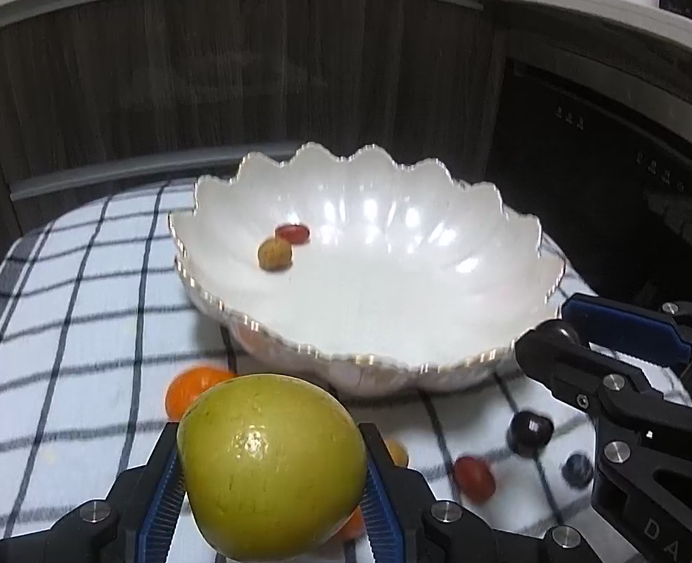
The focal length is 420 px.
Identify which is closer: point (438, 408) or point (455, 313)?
point (438, 408)

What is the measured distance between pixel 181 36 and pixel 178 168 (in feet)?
0.806

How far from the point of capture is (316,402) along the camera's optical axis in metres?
0.095

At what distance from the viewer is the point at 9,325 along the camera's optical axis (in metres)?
0.250

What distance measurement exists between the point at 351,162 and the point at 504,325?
0.718 ft

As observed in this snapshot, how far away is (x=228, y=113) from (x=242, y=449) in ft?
2.348

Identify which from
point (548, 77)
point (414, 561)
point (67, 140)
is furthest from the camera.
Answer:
point (548, 77)

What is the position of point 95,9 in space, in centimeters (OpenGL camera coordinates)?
(-37.0, 46.0, -48.4)

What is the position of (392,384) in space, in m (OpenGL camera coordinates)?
(0.024, -0.050, -0.203)

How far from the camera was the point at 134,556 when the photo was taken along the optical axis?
0.182 feet

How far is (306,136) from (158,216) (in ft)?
1.428

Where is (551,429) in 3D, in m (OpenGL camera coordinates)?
(0.126, -0.082, -0.218)

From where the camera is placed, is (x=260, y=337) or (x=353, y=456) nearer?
(x=353, y=456)

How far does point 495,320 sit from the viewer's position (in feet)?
0.968

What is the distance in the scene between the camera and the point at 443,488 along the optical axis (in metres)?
0.203

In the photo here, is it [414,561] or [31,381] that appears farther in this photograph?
[31,381]

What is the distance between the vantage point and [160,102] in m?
0.628

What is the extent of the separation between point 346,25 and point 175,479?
2.500ft

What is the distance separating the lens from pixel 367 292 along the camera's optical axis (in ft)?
1.067

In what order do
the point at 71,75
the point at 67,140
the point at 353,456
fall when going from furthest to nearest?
the point at 67,140, the point at 71,75, the point at 353,456

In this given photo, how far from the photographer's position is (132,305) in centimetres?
28.9

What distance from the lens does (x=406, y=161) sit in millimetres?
866

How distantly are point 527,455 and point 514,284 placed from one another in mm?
134
